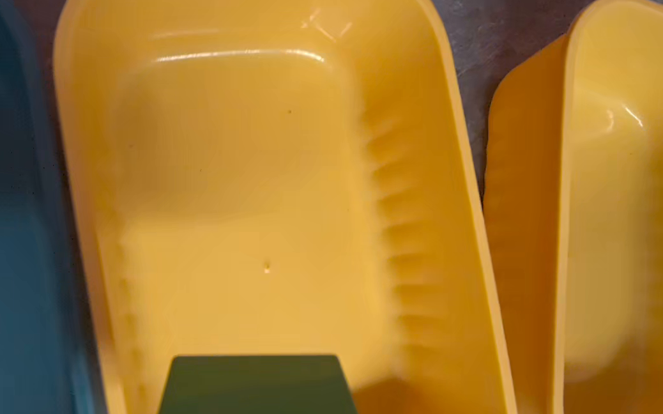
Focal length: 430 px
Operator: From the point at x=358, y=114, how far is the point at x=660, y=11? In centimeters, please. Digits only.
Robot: 16.6
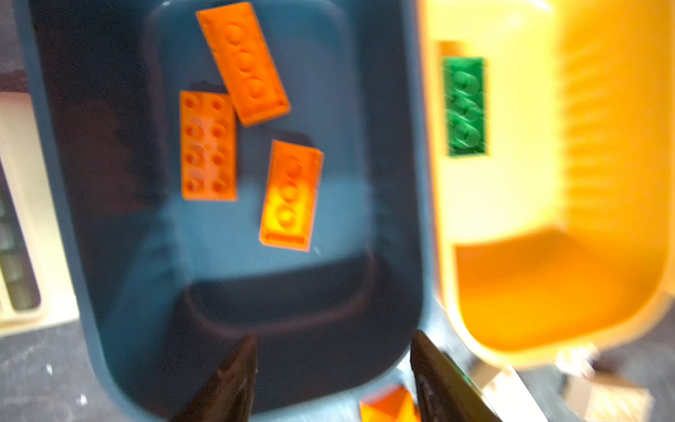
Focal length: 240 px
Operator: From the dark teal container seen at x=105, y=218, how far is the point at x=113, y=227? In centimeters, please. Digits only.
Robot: 0.5
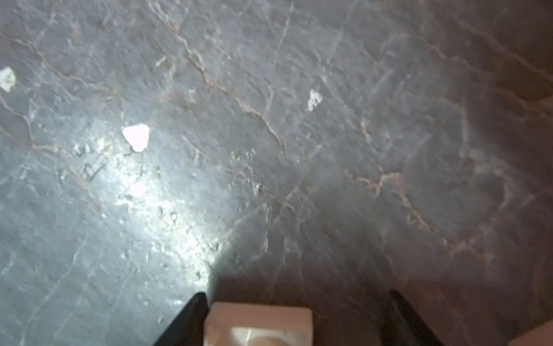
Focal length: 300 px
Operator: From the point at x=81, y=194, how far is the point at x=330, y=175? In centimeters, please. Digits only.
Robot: 8.5
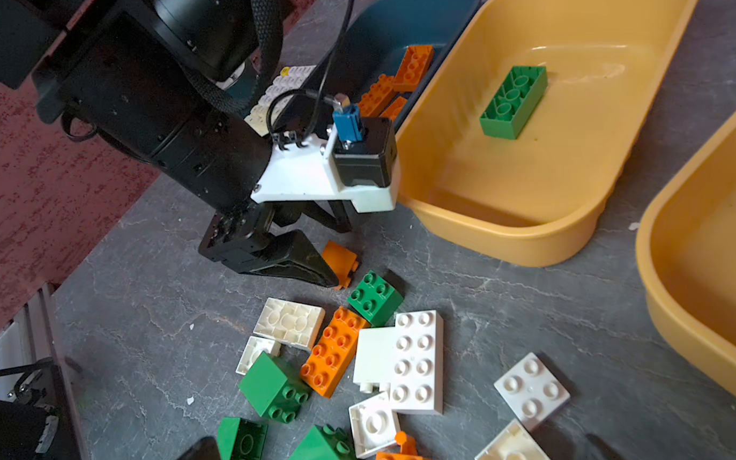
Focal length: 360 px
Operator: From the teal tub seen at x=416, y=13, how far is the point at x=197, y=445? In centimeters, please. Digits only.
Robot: 46.8
